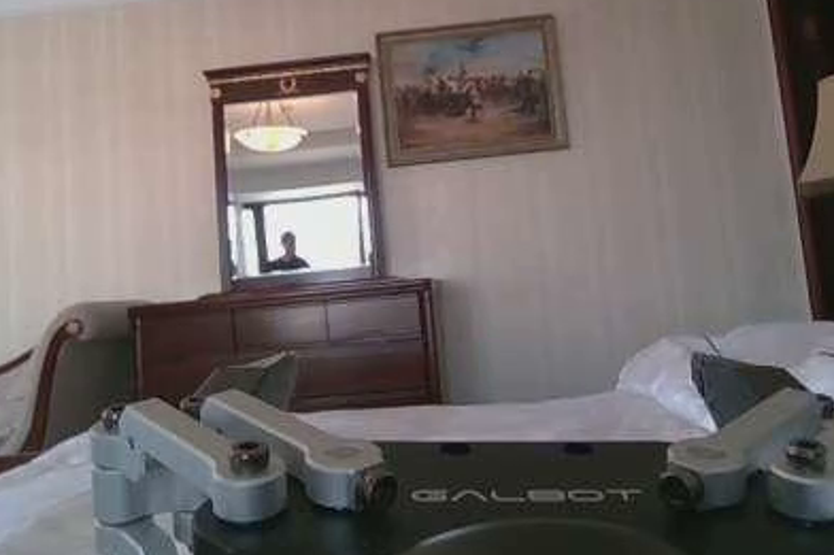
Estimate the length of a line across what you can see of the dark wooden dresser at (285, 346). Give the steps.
Physical span: about 112.2 cm
Edges: (137, 355), (434, 339)
Span in pixels = sqrt((434 - 137)^2 + (355 - 339)^2) = 297 px
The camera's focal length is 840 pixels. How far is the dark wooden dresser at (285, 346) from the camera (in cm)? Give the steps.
Distance = focal length * physical span / span in pixels = 840 * 112.2 / 297 = 317.3 cm
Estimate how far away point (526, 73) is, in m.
3.653
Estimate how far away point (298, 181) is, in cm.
361.0
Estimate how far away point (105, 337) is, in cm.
301.6
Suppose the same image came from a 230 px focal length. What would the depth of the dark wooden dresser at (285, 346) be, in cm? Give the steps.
Distance = focal length * physical span / span in pixels = 230 * 112.2 / 297 = 86.9 cm
